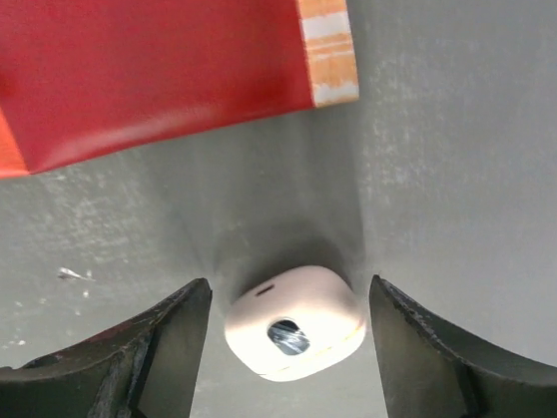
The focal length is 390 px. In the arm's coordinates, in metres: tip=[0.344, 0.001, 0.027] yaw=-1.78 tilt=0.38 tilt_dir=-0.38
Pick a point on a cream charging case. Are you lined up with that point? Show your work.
Cream charging case: pixel (297, 324)
Where the gripper would land: (289, 286)
Gap right in the picture ≈ 0.003 m
Gap up in the picture ≈ -0.009 m
Picture right, in the arm's axes = (cos(yaw), sin(yaw)) = (cos(-1.78), sin(-1.78)) = (-0.208, -0.978)
Picture up, in the arm's axes = (-sin(yaw), cos(yaw)) = (0.978, -0.208)
Move = gap right · picture right + gap up · picture up = 0.003 · (-0.208, -0.978) + (-0.009) · (0.978, -0.208) = (-0.009, -0.001) m
Goal = tip + move = (0.344, 0.001) + (-0.009, -0.001) = (0.335, 0.000) m
Distance to move = √((-0.009)² + (-0.001)²) = 0.009 m
Lined up (within 0.02 m)? 0.009 < 0.02, so yes
